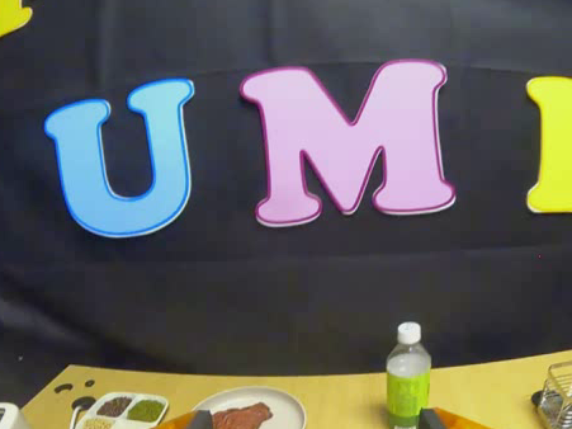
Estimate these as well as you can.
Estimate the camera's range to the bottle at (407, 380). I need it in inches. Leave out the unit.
19.2
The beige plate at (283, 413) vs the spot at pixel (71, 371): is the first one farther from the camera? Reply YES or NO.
NO
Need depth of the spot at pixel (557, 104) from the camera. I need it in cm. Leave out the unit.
67.7
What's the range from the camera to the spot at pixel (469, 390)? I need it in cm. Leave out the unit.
61.7
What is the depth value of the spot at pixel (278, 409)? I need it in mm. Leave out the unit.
638
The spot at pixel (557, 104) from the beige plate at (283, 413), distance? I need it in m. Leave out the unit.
0.846
